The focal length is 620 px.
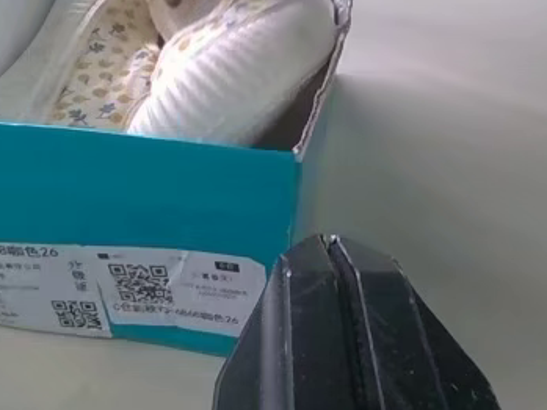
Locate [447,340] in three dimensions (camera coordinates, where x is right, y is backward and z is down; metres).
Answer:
(0.019, -0.068, 0.015)

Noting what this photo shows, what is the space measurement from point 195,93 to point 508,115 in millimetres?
192

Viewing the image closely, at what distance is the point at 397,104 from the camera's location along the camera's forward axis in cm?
31.9

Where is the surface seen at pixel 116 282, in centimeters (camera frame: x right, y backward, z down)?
(-4.5, -17.6, 2.2)

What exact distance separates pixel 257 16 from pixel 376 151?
105 mm

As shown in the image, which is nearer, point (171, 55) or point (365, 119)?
point (171, 55)

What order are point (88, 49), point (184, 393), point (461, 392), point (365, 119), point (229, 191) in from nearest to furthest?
point (461, 392)
point (229, 191)
point (184, 393)
point (88, 49)
point (365, 119)

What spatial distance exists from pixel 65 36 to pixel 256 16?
0.077 metres

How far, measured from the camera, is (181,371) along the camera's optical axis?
0.632ft

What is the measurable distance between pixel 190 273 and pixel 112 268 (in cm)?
2.3

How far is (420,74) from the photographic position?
0.342 metres

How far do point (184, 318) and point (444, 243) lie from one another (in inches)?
4.40

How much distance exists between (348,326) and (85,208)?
0.350 ft

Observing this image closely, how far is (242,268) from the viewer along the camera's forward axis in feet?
0.531

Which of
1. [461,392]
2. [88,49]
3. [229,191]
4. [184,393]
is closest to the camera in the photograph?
[461,392]

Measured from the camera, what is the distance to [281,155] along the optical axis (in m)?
0.139

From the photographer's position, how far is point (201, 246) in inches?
6.29

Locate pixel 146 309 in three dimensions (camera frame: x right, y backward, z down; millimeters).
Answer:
(-38, -183, 31)

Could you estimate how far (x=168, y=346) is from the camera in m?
0.200

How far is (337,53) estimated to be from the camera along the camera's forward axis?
213 millimetres

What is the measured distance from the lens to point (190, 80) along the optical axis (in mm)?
189
